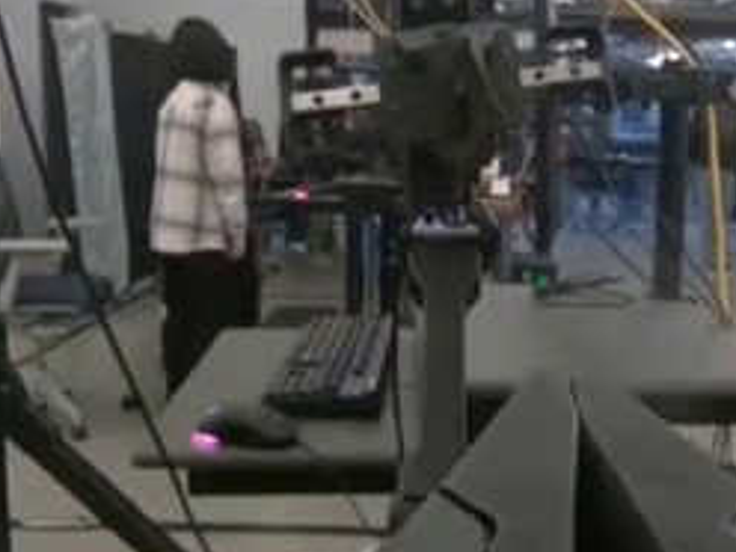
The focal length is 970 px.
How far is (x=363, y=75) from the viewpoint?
554 millimetres

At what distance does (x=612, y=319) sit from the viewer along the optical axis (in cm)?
138.9

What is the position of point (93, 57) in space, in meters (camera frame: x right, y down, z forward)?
(-1.340, -1.085, 4.924)

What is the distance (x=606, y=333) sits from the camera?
1.31 metres

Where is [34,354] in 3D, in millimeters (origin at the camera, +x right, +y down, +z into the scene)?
(-1360, 321, 4179)

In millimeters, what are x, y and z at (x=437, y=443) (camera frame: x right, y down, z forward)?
(61, 141, 811)

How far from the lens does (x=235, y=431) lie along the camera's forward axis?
3.671ft

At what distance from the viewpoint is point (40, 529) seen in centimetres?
288.4

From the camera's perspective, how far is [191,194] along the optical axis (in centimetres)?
343.3

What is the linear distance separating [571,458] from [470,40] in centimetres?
39.6

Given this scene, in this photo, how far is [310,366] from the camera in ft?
4.33

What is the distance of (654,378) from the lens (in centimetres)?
110.0

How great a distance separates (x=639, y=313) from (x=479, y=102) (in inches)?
40.04

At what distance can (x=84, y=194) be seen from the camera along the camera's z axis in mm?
4754
